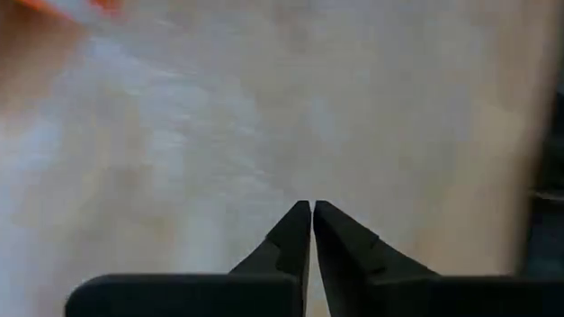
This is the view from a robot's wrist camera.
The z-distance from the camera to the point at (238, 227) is 19.4 cm.
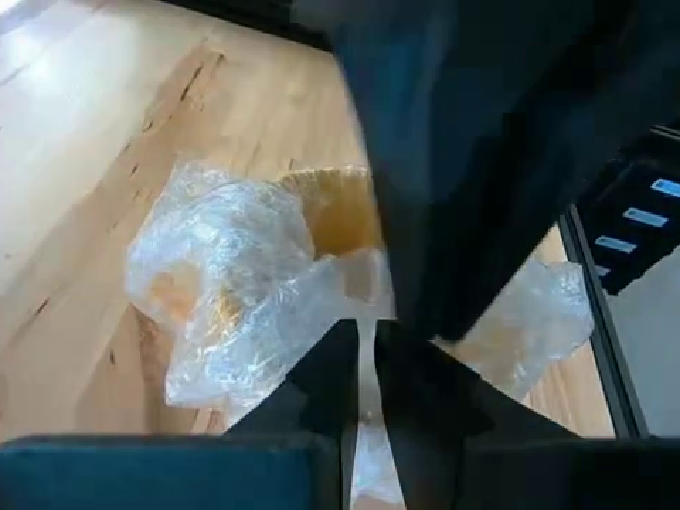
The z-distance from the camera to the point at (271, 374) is 11.2 cm.
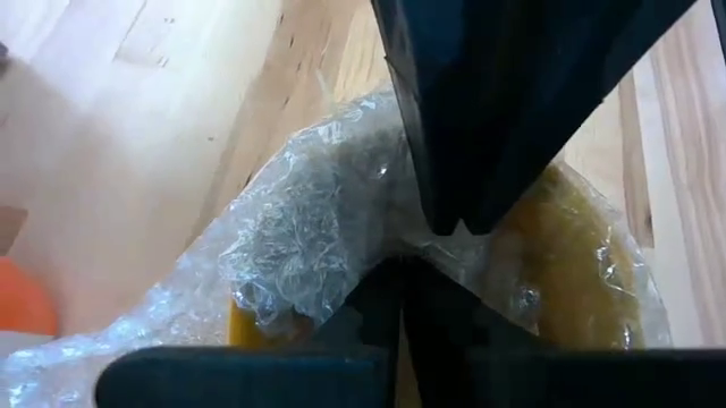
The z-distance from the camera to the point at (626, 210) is 21.7 cm.
